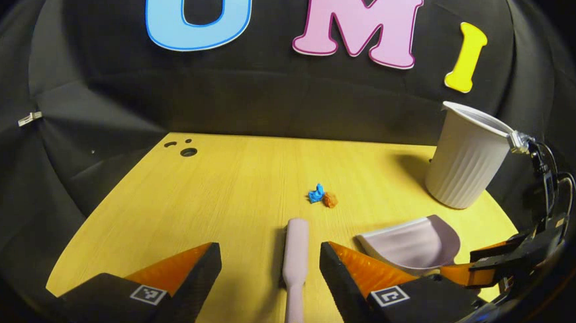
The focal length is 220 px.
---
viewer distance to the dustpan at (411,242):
34.2 cm.
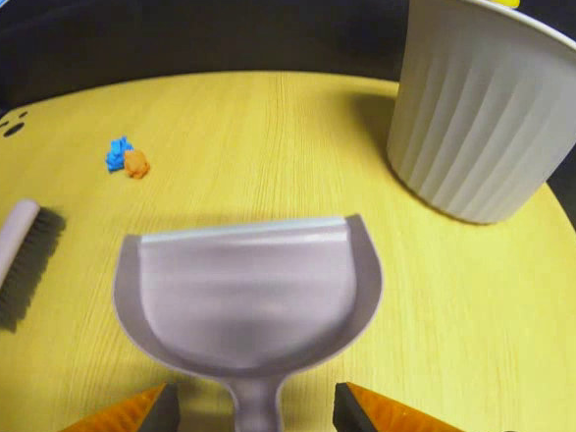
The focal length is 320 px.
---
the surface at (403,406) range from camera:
10.5 cm.
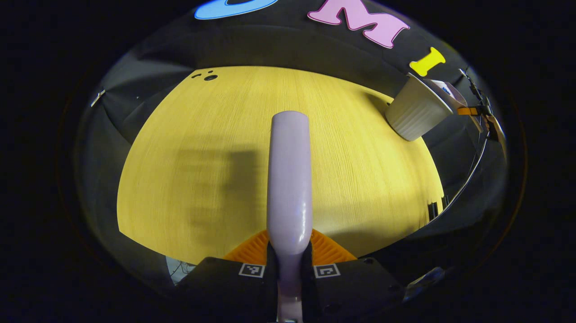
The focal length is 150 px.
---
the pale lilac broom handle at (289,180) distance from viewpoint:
10.8 cm.
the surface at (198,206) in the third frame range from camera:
19.7 cm.
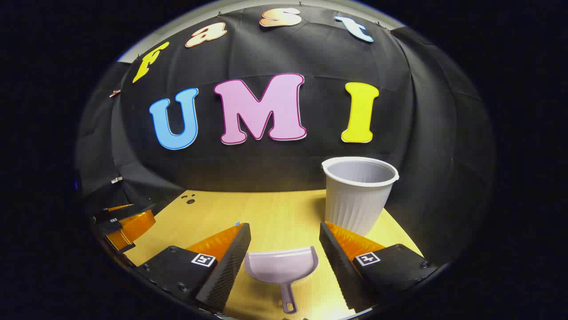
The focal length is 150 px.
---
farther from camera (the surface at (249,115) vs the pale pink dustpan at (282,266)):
The surface at (249,115).
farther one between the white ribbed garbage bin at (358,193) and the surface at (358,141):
The surface at (358,141).
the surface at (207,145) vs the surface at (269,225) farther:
The surface at (207,145).
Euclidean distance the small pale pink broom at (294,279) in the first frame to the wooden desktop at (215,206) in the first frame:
26.1 cm.
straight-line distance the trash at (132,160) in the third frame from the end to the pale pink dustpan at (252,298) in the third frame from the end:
22.1 cm.
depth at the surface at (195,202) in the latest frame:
61.5 cm.
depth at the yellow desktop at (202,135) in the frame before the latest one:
26.3 cm.
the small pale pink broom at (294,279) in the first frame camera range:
24.1 cm.
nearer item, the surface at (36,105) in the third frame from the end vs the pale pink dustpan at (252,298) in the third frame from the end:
The pale pink dustpan at (252,298) in the third frame from the end.
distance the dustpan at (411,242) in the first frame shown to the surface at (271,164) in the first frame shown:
41.9 cm.
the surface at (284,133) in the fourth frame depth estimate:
63.3 cm.
